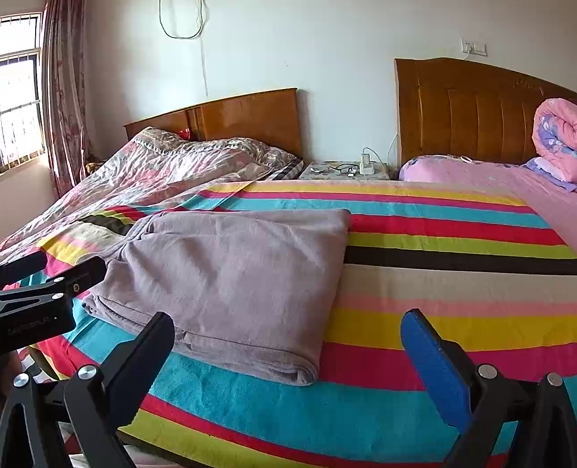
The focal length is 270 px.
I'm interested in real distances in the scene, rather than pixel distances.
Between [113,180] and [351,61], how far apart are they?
67.22 inches

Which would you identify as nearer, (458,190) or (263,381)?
(263,381)

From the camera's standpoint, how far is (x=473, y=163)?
1153 mm

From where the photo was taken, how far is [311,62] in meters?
1.479

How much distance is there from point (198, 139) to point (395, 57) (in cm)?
148.2

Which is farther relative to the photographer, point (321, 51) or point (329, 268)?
point (321, 51)

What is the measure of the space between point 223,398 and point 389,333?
0.542 feet

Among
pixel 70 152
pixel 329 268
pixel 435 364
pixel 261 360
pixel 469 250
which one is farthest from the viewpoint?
pixel 70 152

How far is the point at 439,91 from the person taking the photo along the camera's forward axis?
1.227 meters

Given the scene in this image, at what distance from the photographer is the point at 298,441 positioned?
0.160m

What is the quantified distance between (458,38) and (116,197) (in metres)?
2.281

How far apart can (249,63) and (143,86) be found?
978 mm

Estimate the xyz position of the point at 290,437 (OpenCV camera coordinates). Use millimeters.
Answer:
(1, 151, 163)

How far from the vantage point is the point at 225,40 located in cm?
151.7

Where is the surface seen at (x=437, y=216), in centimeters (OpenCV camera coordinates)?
(27.2, -3.3, 44.9)

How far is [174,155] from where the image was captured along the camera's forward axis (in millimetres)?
1666

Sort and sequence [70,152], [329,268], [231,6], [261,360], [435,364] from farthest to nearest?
[70,152], [231,6], [329,268], [261,360], [435,364]

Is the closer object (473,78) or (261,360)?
(261,360)

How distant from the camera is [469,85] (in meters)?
1.152

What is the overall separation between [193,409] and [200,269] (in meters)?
0.159

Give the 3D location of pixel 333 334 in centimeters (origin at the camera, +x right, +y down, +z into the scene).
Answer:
(4.3, 9.8, 25.3)

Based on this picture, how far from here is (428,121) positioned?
1305 mm

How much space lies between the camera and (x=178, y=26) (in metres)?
1.508
